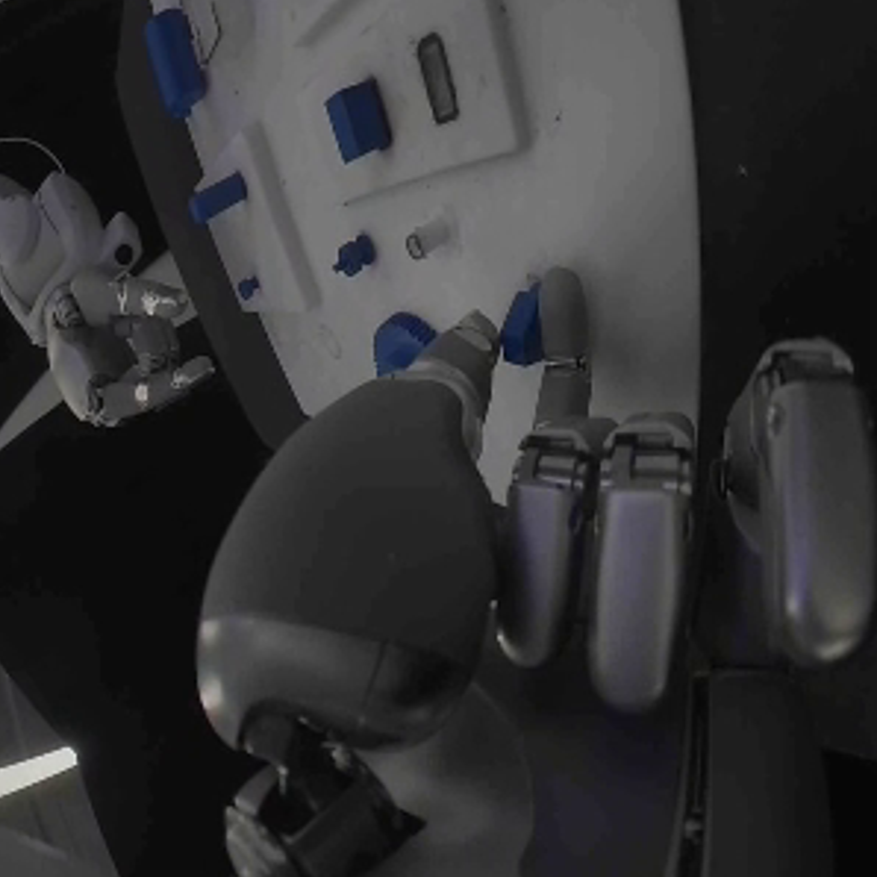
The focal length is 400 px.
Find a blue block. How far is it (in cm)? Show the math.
Location: (357, 113)
Opposite edges: (348, 89), (369, 151)
Size in the image = √((369 − 348)² + (151 − 89)²) = 65 px
Physical size ≈ 2.0 cm
Distance = focal length × physical size / size in the image = 400 × 2.0 / 65 = 12.3 cm
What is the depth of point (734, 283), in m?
0.105
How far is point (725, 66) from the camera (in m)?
0.080
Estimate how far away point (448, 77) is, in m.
0.115
